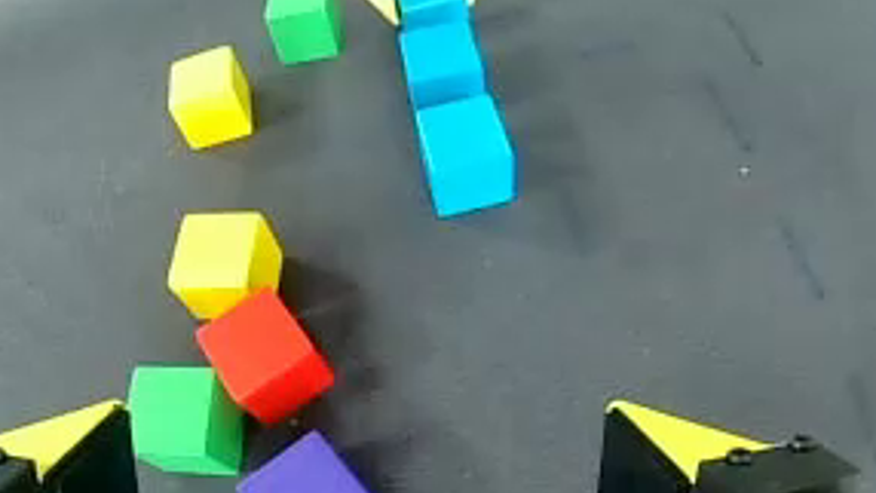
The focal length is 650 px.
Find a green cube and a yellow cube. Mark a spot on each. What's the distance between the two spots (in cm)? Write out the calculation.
Green cube: at (182, 414), depth ≈ 18.4 cm
Yellow cube: at (209, 102), depth ≈ 27.2 cm
Gap in the image plane ≈ 10.8 cm
Depth gap = 27.2 - 18.4 = 8.8 cm
Total distance = sqrt(gap in the image plane^2 + depth gap^2) = sqrt(10.8^2 + 8.8^2) = 13.9 cm
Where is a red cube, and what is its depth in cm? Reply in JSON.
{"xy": [264, 359], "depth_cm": 19.2}
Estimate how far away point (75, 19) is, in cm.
38.5
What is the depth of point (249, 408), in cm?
19.2
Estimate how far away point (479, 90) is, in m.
0.26
